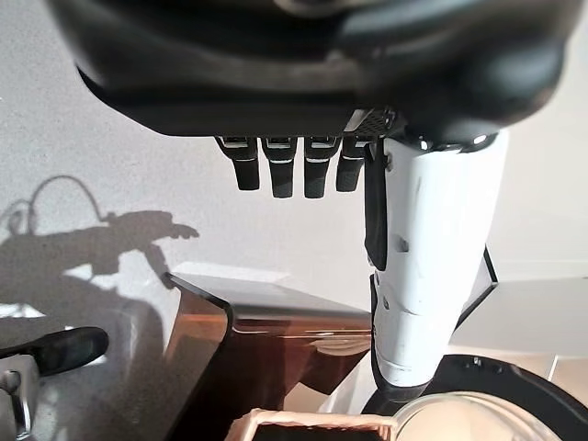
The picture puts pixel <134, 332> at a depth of 562 mm.
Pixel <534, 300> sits 1325 mm from the camera.
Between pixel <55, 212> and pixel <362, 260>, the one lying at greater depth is pixel <362, 260>.
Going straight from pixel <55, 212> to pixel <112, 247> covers 108 mm.
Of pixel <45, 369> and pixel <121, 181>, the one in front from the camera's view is pixel <45, 369>.
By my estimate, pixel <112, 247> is 564 mm from the camera.
